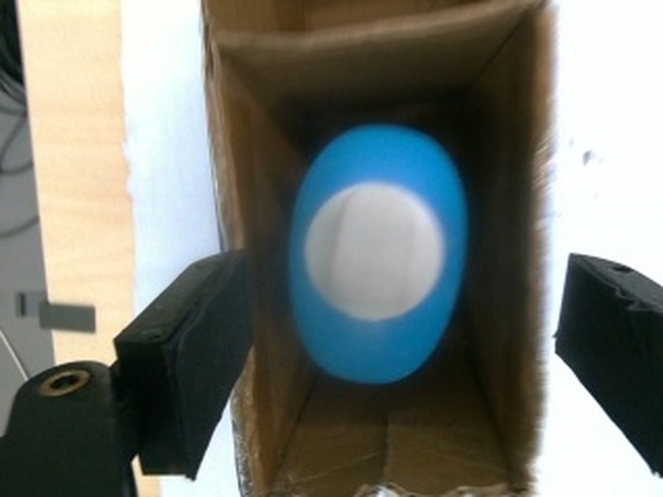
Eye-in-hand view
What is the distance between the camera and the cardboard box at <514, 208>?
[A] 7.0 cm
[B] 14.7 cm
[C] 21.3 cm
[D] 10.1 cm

B

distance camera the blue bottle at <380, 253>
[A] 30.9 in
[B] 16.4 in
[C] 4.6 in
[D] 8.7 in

C

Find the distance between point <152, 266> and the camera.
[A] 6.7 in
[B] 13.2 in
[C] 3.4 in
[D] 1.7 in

B

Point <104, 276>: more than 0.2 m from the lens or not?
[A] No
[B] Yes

B

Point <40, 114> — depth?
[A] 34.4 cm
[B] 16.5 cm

A

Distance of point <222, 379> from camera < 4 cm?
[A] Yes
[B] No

B

